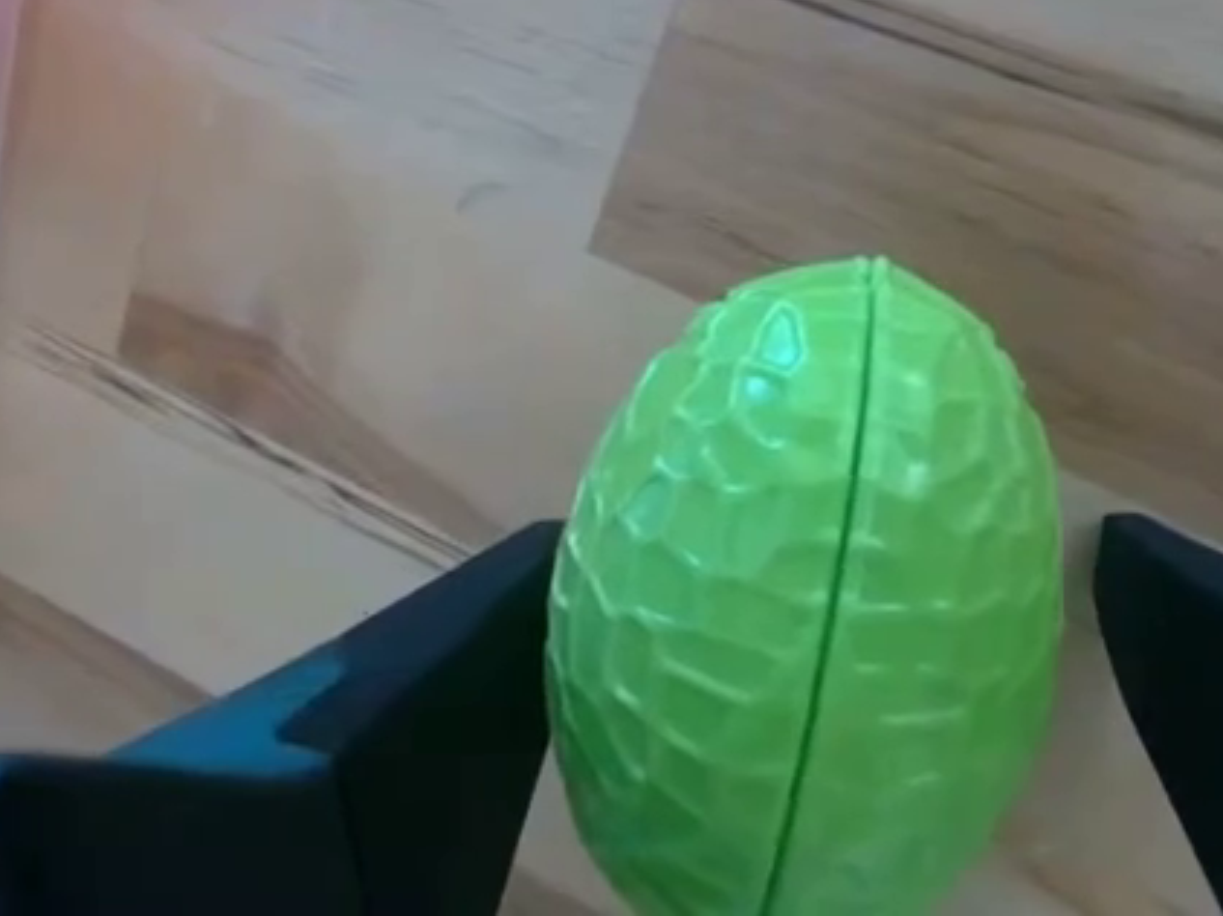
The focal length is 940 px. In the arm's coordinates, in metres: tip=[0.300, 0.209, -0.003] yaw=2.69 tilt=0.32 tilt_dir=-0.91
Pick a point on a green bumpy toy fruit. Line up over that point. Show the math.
Green bumpy toy fruit: at (810, 584)
Spot straight below the gripper: (840, 556)
Offset right in the picture ≈ 0.004 m
Offset up in the picture ≈ 0.012 m, ignoring height (the point only appears below the landing spot because of the viewpoint)
Picture right, in the arm's axes = (cos(yaw), sin(yaw)) = (cos(2.69), sin(2.69)) = (-0.900, 0.436)
Picture up, in the arm's axes = (-sin(yaw), cos(yaw)) = (-0.436, -0.900)
Move = offset right × picture right + offset up × picture up = 0.004 × (-0.900, 0.436) + 0.012 × (-0.436, -0.900) = (-0.009, -0.009) m
Target = tip + move = (0.300, 0.209) + (-0.009, -0.009) = (0.291, 0.200) m
Length of the move = √((-0.009)² + (-0.009)²) = 0.013 m
Lined up before the move (within 0.02 m)? 0.013 < 0.02, so yes
